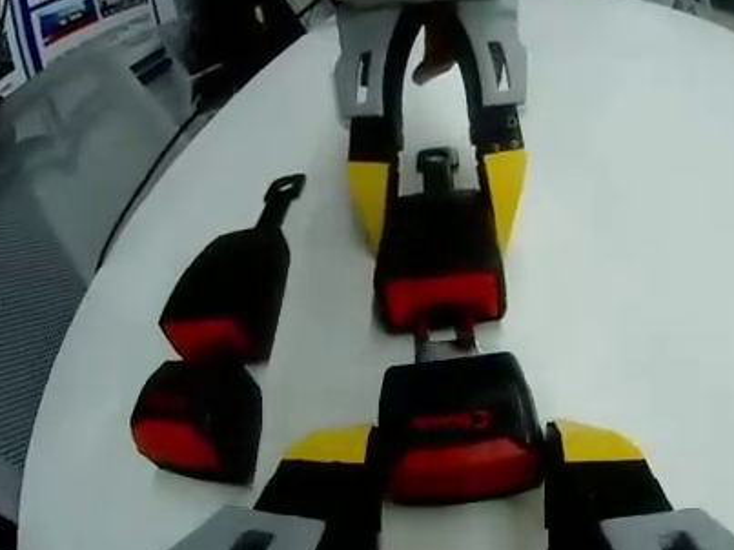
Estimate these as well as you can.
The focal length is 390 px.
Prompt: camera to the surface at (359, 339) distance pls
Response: approximately 16.4 centimeters

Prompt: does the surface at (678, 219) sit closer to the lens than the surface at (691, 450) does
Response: no

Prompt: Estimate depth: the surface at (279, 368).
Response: approximately 16.3 centimeters

